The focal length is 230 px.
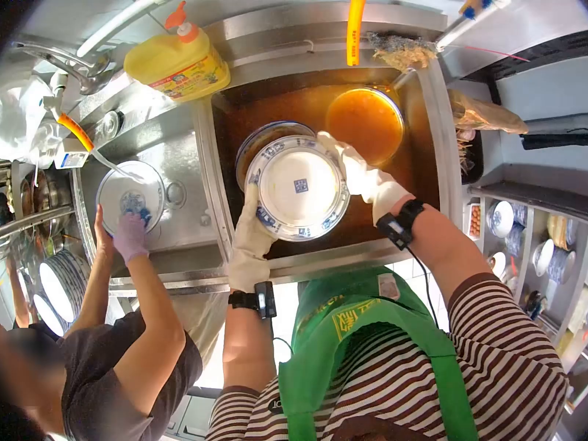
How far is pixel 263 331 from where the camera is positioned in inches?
15.11

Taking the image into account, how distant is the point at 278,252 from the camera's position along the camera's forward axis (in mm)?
595

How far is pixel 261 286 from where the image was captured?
1.357ft

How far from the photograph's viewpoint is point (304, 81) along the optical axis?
21.26 inches

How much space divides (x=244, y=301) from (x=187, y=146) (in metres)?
0.587

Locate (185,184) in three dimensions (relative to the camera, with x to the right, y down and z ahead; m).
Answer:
(-0.394, -0.128, 0.747)

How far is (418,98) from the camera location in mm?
513

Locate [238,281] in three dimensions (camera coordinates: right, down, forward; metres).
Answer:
(-0.112, 0.121, 0.430)

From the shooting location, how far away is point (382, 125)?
22.63 inches

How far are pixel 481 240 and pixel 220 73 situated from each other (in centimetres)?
172.4

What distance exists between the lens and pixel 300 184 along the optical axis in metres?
0.428

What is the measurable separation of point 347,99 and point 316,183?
31.3cm

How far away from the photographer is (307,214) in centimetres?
45.2

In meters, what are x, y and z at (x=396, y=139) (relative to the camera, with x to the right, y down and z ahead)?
(0.298, -0.238, 0.586)

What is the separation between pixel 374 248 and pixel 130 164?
2.633ft

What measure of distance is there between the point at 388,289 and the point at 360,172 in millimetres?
328

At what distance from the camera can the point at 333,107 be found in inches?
22.32
